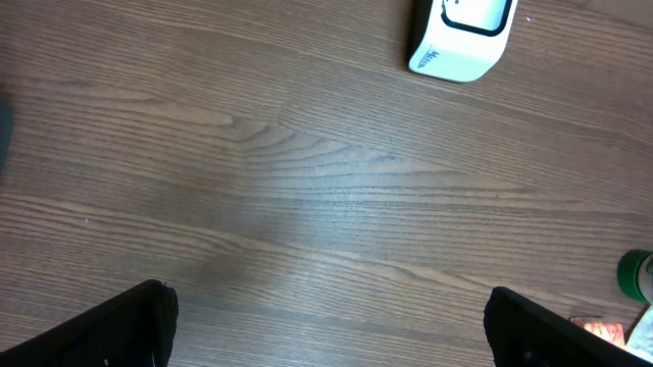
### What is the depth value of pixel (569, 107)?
The camera is 426 mm from pixel (569, 107).

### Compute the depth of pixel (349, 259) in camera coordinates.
Pixel (349, 259) sits about 368 mm away.

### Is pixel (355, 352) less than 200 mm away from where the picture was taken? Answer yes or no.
No.

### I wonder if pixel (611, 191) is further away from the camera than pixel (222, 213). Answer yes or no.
Yes.

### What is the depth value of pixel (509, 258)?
About 401 mm from the camera.

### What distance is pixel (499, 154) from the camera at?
Around 405 mm.

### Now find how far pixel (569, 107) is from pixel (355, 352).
Best guess: 407 mm.

